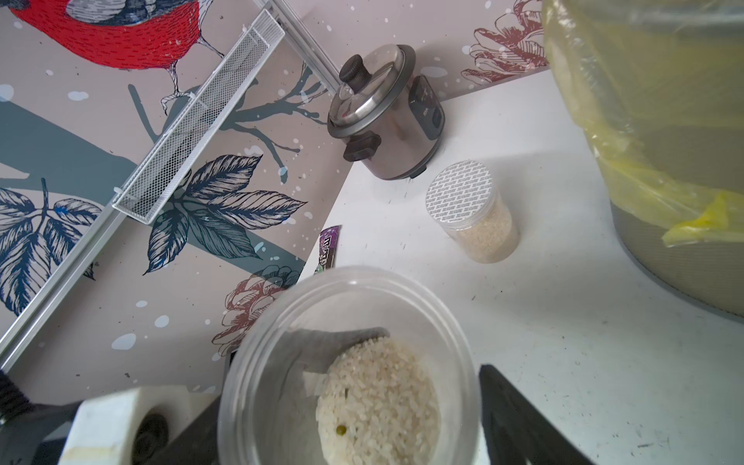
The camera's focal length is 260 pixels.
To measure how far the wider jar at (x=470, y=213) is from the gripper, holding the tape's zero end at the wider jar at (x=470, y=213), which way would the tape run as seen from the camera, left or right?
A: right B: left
B: left
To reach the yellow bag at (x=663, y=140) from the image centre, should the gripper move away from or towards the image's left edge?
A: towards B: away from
B: away from
